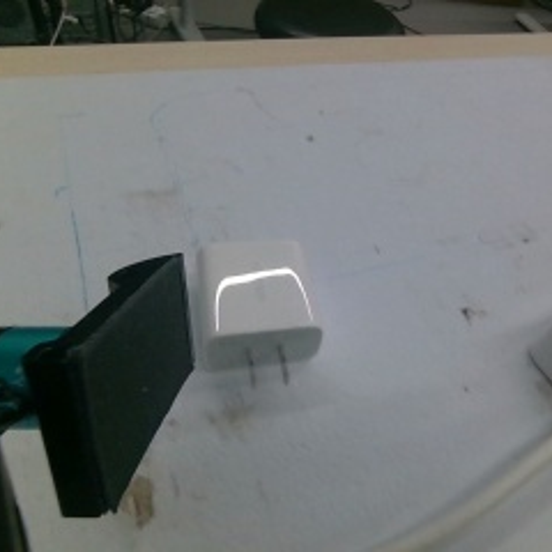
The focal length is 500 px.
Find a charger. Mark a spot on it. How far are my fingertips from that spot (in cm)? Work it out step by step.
Where the fingertips would meet: at (387, 309), depth ≈ 11.4 cm
Charger: at (261, 302), depth ≈ 20.0 cm
Ahead = object depth − fingertip depth = 20.0 − 11.4 = 8.6 cm
Right of the fingertips ≈ -4.3 cm
Down from the fingertips ≈ 0.3 cm
Distance = √(ahead² + right² + down²) = √(8.6² + (-4.3)² + 0.3²) = 9.6 cm
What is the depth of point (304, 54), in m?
0.401
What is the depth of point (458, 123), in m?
0.372
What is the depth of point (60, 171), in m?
0.267
